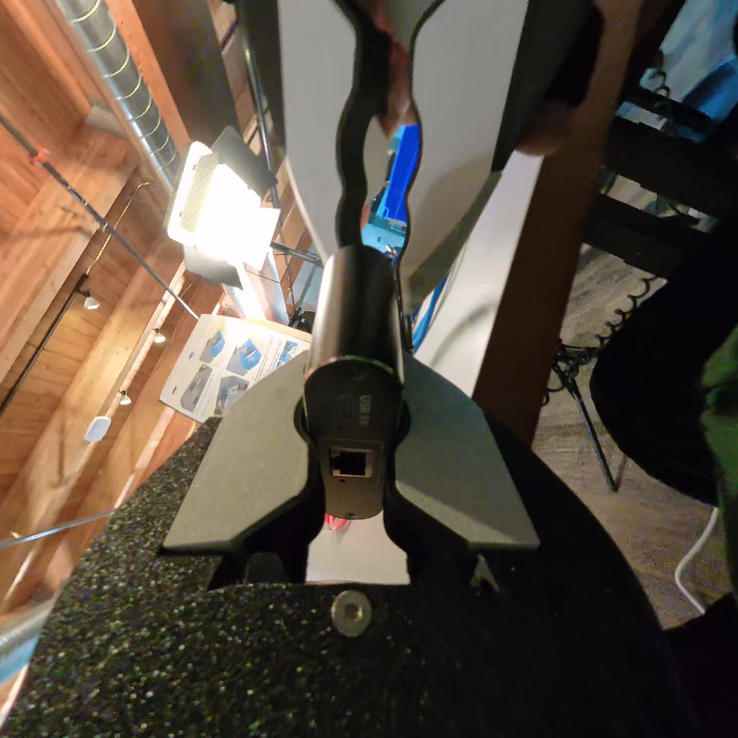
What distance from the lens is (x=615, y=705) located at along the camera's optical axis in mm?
41

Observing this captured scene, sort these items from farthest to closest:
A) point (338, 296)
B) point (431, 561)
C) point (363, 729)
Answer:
1. point (338, 296)
2. point (431, 561)
3. point (363, 729)

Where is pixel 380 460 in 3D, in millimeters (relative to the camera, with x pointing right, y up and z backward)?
(3, -25, -91)

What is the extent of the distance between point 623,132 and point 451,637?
0.90 metres

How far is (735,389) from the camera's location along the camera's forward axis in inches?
5.30

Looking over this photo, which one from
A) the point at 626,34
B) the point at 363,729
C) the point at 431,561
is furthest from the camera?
the point at 626,34

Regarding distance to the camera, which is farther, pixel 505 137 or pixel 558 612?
pixel 505 137

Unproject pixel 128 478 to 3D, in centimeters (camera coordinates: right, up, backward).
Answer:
(-310.5, -142.5, -419.9)

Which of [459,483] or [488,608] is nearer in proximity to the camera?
[488,608]

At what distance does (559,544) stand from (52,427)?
439.2 cm

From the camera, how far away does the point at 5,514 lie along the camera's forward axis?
2920mm

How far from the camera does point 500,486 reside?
7.4 cm

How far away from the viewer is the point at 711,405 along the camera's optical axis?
0.14 meters

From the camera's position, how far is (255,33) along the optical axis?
0.11 meters

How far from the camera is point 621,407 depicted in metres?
0.41

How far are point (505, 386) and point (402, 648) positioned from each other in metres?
0.12

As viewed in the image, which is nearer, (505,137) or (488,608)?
(488,608)

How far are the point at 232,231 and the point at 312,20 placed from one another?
922 millimetres

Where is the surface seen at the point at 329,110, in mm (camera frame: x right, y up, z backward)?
(-13, 79, -107)

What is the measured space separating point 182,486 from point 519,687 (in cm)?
6.7

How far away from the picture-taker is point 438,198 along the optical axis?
0.355ft

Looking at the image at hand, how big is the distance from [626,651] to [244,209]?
1.07 m

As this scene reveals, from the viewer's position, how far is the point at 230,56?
3678mm
